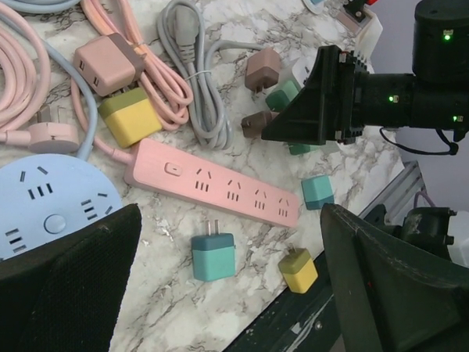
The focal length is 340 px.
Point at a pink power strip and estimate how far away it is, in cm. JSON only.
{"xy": [166, 171], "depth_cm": 32.3}
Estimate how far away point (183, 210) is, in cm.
36.2
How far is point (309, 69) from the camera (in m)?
0.51
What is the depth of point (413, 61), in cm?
31.2
